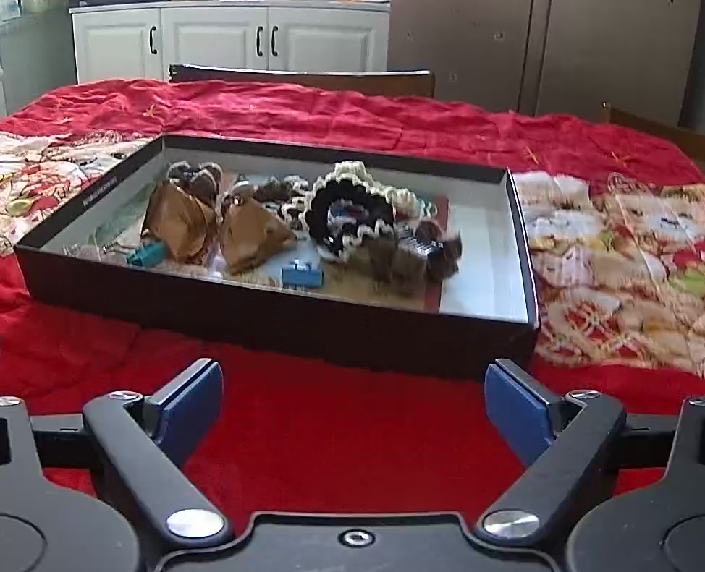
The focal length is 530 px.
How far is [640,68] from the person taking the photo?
4.235 ft

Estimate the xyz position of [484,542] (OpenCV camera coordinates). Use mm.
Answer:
(15, 30, 56)

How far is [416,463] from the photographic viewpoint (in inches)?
9.24

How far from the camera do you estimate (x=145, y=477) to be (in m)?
0.067

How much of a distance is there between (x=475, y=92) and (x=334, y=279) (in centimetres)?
126.1

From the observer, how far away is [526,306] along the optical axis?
0.292m

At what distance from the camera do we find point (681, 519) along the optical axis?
53 millimetres

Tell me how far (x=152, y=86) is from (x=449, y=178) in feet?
1.630

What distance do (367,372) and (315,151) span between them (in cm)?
23.4

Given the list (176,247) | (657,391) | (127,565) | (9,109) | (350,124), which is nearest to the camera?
(127,565)

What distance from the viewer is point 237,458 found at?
23.2 centimetres

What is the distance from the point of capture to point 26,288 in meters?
0.324

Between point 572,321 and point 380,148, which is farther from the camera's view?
point 380,148

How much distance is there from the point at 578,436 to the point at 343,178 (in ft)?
0.999

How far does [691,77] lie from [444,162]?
142.8cm

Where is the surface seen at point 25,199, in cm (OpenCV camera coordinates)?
(-30.6, -7.4, 43.4)

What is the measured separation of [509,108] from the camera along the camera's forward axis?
1.431 meters

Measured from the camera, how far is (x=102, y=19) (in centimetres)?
180.4

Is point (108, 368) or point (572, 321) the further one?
point (572, 321)

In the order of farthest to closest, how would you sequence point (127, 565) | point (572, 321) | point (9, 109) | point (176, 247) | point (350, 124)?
point (9, 109)
point (350, 124)
point (176, 247)
point (572, 321)
point (127, 565)

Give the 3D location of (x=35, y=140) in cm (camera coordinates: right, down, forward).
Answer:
(-38.3, -16.7, 55.1)

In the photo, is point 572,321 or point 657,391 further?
point 572,321

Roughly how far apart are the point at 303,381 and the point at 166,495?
215mm
